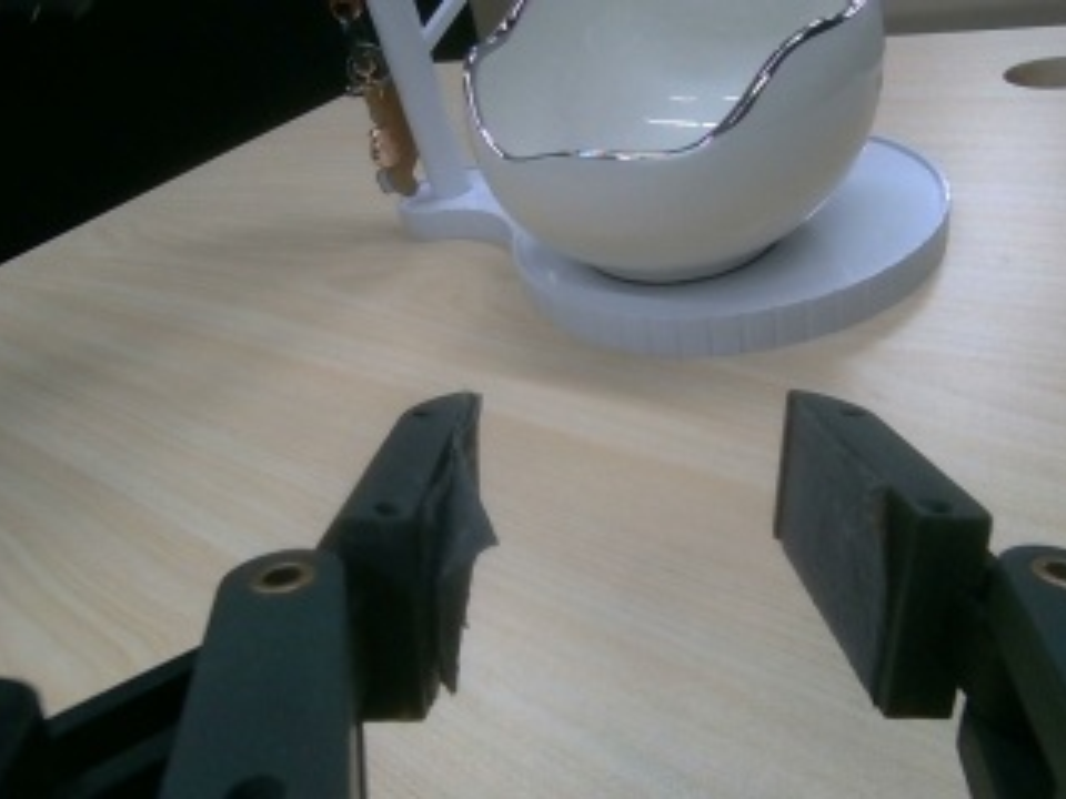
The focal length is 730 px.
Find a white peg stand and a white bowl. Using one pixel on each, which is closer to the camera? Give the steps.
White peg stand: at (857, 258), depth: about 23.9 cm
White bowl: at (671, 114), depth: about 28.1 cm
Comparison: 23.9 < 28.1
Closer to the camera: white peg stand
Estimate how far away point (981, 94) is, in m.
0.359
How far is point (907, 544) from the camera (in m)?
0.071
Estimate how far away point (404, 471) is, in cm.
8.0
